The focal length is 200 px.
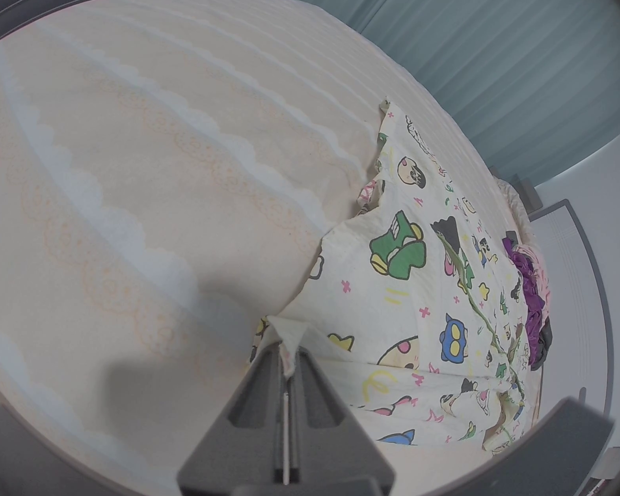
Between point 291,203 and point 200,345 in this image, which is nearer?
point 200,345

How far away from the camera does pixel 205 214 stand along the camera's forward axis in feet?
0.284

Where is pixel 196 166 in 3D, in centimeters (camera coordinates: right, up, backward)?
(-5.8, 4.2, -9.1)

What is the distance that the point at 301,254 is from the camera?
106mm

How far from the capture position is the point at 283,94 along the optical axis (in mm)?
153

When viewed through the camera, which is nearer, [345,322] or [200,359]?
[200,359]

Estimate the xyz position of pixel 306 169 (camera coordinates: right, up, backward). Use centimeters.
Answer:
(-0.2, 5.2, -13.1)

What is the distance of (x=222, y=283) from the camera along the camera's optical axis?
8.1 cm

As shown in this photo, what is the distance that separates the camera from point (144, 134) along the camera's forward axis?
79 mm

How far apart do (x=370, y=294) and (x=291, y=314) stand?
0.047 m

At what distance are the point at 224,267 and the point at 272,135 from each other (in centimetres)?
9.6

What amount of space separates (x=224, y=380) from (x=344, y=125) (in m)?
0.218

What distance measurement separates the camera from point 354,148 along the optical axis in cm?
17.3

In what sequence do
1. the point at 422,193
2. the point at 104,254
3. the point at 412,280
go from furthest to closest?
the point at 422,193 > the point at 412,280 > the point at 104,254

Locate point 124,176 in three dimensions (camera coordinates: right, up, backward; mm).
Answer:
(-86, 33, -69)

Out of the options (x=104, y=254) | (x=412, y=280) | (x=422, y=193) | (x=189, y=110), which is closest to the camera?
(x=104, y=254)

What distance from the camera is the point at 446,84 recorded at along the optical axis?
92.7cm

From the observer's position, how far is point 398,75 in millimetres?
548

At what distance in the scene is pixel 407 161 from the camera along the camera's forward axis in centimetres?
19.3

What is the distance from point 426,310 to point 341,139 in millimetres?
152

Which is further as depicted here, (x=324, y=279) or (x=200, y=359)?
(x=324, y=279)

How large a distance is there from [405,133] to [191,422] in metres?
0.309

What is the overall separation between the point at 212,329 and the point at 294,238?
0.195ft
